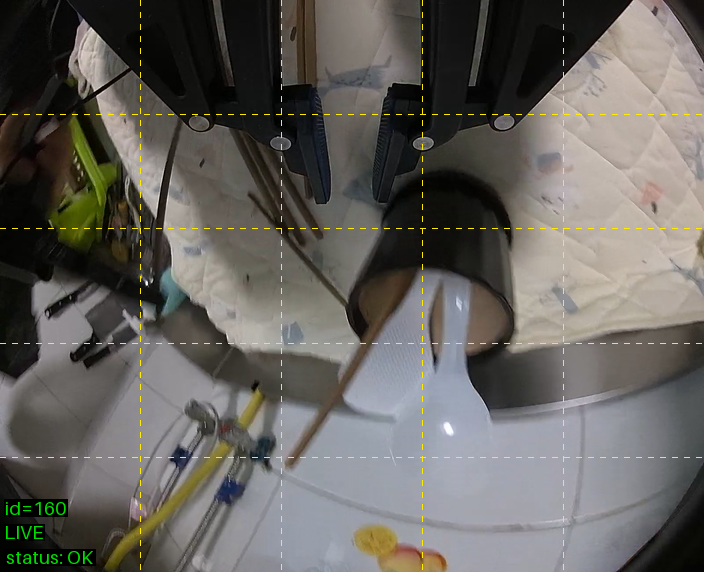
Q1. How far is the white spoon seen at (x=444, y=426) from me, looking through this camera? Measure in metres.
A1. 0.154 meters.

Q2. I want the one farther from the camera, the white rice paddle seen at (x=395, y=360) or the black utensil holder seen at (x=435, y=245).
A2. The white rice paddle.

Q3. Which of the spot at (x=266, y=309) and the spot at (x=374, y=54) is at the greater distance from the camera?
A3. The spot at (x=266, y=309).

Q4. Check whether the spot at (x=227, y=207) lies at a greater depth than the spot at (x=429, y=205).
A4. Yes.

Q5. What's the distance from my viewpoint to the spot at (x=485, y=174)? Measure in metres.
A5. 0.182 meters.

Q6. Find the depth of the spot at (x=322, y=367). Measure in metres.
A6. 0.368 meters.

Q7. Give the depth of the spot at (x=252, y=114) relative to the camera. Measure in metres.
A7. 0.065 meters.

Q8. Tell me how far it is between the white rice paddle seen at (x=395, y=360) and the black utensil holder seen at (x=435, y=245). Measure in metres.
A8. 0.092 meters.

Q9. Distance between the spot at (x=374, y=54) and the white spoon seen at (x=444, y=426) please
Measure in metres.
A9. 0.267 meters.

